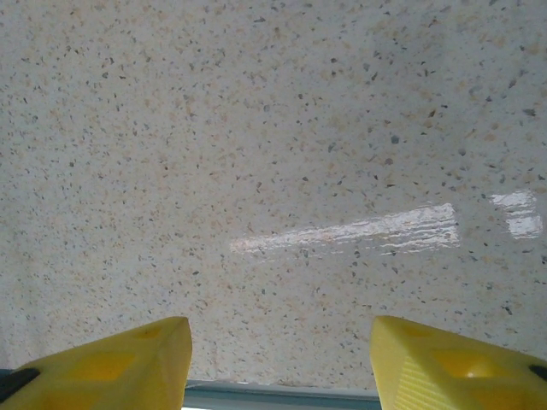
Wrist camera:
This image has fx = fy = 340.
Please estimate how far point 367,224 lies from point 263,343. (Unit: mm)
116 mm
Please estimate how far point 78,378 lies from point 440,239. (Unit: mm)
152 mm
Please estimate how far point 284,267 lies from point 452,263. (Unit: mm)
89 mm
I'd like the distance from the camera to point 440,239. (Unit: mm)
160 mm
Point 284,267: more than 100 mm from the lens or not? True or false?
true
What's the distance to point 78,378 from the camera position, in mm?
65 mm
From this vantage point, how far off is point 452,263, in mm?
162 mm
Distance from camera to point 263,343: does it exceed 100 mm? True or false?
true
